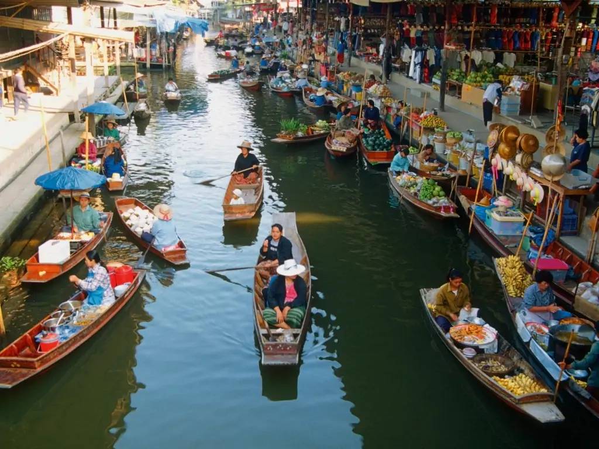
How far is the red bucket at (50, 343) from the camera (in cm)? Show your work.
Endpoints: (48, 332), (48, 351)
Physical size ≈ 26.5 cm
Size in pixels = 351 − 332 = 19 px
Focal length ≈ 600 px
Distance from the camera = focal length × physical size / size in pixels = 600 × 26.5 / 19 = 836.8 cm
